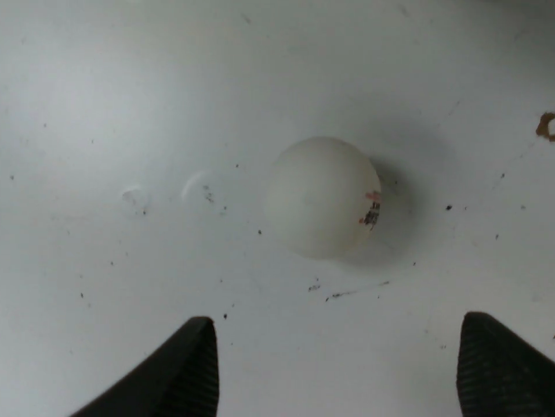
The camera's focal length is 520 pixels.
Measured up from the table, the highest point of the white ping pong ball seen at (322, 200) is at 39 millimetres.
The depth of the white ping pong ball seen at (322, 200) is 160 millimetres.
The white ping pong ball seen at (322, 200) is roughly 37 millimetres across.
